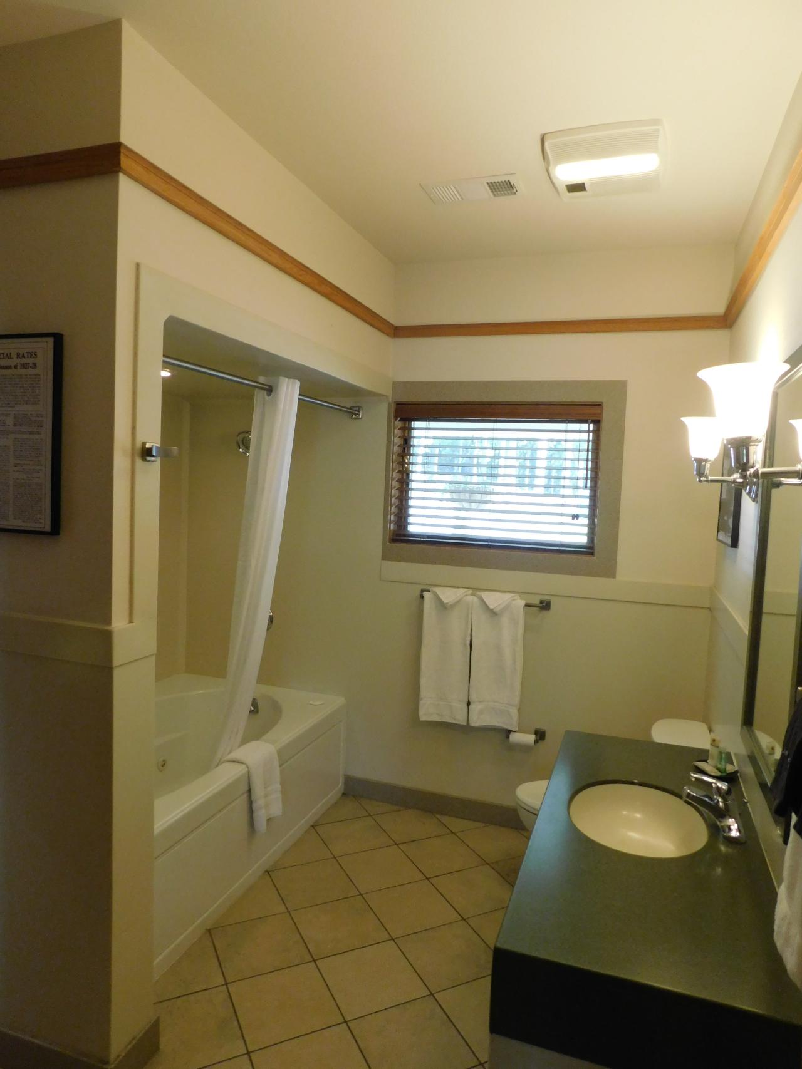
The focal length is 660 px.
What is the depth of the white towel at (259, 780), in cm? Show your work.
Endpoints: (244, 744), (277, 818)
Physical size ≈ 31.1 cm
Size in pixels = √((277 − 244)² + (818 − 744)²) = 81 px
Depth = focal length × physical size / size in pixels = 660 × 31.1 / 81 = 253.4 cm
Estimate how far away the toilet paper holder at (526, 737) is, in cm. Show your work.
Endpoints: (507, 740), (546, 736)
Physical size ≈ 17.6 cm
Size in pixels = √((546 − 507)² + (740 − 736)²) = 39 px
Depth = focal length × physical size / size in pixels = 660 × 17.6 / 39 = 297.8 cm
